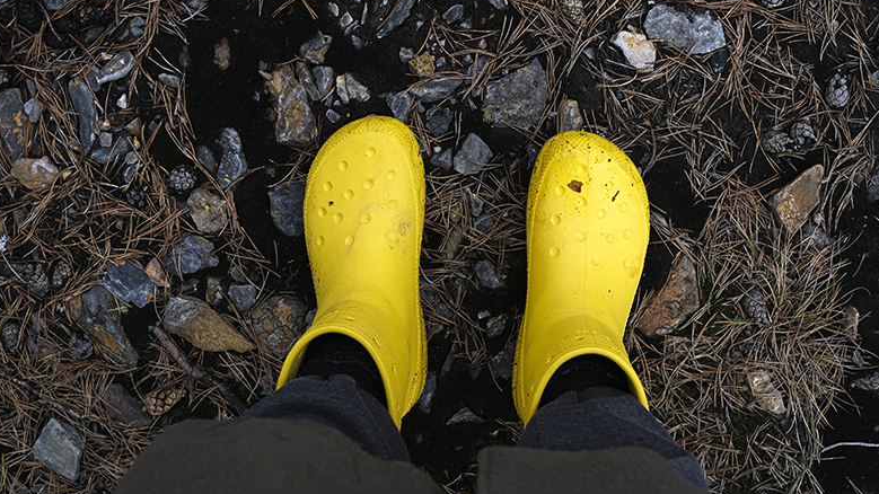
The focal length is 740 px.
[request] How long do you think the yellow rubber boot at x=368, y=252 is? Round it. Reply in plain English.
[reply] 11 inches or so.
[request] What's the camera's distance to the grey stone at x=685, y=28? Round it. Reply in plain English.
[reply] Around 27 inches.
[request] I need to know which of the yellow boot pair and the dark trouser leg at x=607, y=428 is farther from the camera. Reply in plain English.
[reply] The yellow boot pair, by depth.
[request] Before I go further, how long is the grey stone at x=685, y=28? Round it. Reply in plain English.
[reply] It's 3 inches long.
